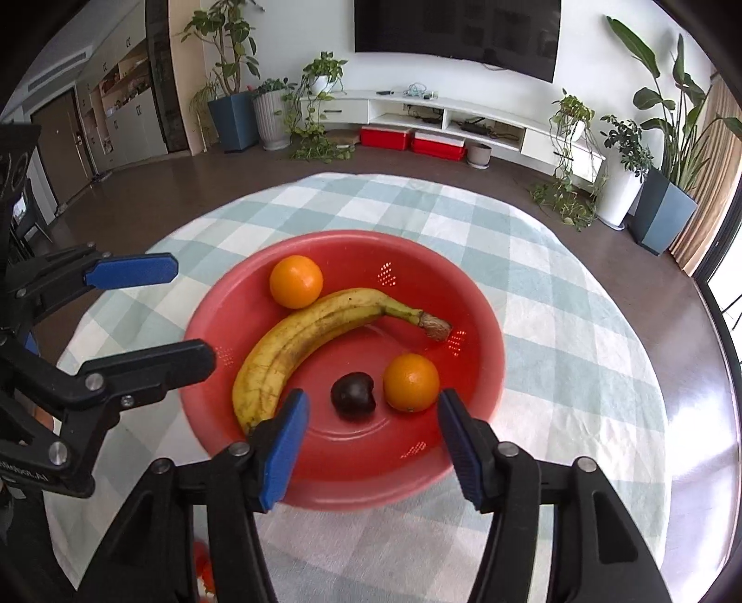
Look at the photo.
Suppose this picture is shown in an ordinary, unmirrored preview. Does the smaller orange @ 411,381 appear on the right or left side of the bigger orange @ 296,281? right
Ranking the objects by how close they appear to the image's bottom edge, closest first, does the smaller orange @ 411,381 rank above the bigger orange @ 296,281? yes
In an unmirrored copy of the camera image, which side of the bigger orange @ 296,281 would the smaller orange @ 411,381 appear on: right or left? right
